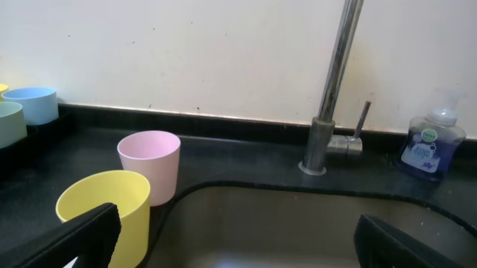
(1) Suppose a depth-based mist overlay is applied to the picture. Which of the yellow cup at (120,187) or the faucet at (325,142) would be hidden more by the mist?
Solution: the faucet
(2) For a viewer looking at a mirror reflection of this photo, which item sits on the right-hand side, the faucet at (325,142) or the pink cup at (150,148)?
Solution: the pink cup
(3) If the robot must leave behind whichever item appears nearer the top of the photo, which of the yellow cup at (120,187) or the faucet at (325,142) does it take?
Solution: the yellow cup
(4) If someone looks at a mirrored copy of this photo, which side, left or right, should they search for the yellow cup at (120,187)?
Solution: right
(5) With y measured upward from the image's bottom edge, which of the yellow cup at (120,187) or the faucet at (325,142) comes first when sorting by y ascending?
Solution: the yellow cup
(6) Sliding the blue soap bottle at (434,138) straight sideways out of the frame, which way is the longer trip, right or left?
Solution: left
